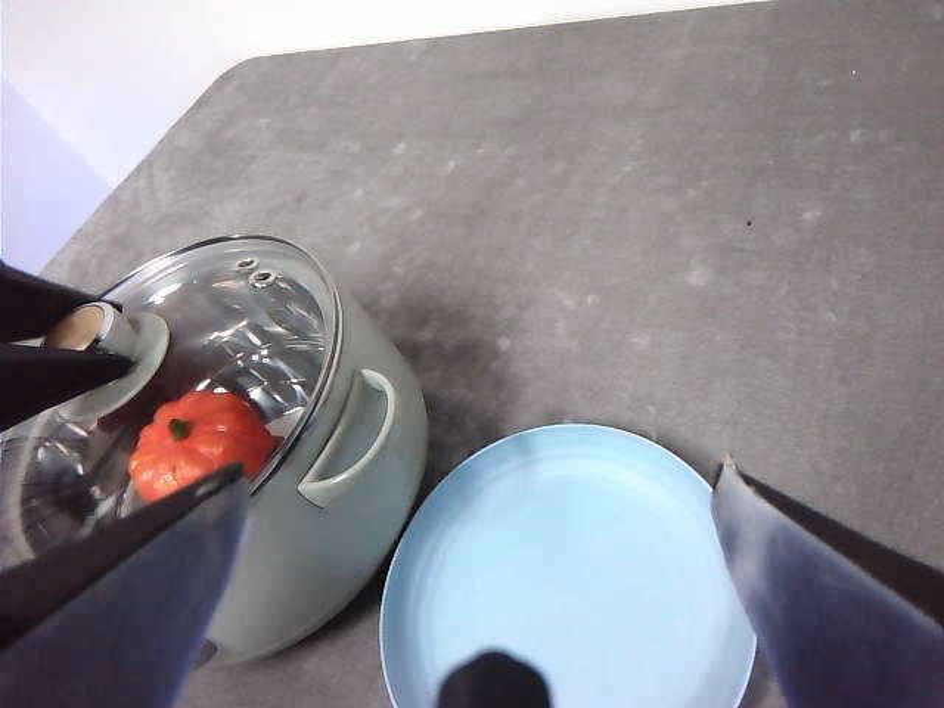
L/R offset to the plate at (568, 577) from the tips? right 4.8cm
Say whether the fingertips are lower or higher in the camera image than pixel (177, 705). higher
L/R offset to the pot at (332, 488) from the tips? left 7.3cm
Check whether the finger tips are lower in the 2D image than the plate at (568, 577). no
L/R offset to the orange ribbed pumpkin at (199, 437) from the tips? left 16.6cm
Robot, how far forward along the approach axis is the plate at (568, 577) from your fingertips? about 18.6cm
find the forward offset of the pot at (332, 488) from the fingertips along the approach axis about 16.2cm
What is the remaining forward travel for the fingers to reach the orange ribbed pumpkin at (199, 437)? about 23.3cm
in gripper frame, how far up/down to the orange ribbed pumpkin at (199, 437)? down 11.6cm
